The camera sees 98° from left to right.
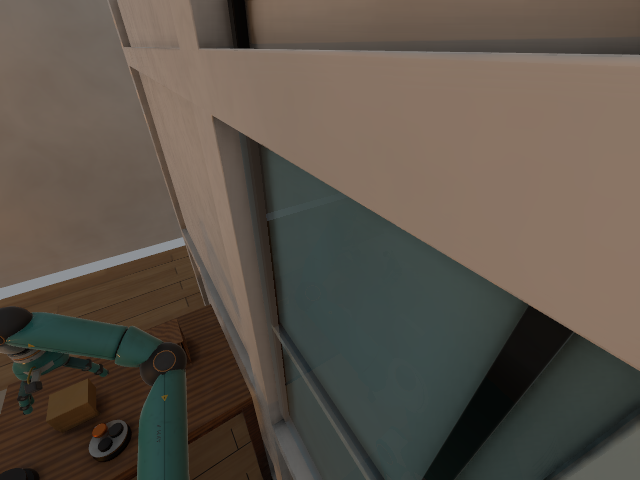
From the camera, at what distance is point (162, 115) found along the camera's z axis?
0.878 m

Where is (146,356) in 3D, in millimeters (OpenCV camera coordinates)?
(-371, 249, 600)

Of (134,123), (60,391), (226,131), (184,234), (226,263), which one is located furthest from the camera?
(134,123)

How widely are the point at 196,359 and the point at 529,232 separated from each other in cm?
121.3

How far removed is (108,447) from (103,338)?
461 millimetres

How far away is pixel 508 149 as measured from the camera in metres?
0.072

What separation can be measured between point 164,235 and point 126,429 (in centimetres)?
256.1

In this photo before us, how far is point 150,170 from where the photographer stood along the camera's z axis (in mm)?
2692

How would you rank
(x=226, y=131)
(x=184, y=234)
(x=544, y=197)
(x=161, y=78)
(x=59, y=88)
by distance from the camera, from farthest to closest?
(x=59, y=88) > (x=184, y=234) > (x=161, y=78) > (x=226, y=131) > (x=544, y=197)

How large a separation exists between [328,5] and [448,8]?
91mm

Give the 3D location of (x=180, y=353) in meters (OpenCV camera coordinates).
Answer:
(-0.316, 0.257, 0.636)

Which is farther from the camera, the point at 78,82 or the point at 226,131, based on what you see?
the point at 78,82

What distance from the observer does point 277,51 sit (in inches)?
6.00

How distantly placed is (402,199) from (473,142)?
0.109 feet

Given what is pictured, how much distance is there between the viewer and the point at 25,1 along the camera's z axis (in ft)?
6.026

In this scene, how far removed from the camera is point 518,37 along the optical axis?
103mm

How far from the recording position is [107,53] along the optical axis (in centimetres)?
215.8

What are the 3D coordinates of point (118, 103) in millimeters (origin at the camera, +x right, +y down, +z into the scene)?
(-1675, -1134, 2332)

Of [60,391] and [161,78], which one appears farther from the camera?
[60,391]

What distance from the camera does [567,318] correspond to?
2.86 inches

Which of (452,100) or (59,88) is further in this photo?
(59,88)

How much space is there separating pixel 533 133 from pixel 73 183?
127.50 inches

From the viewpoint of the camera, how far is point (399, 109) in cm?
9.7
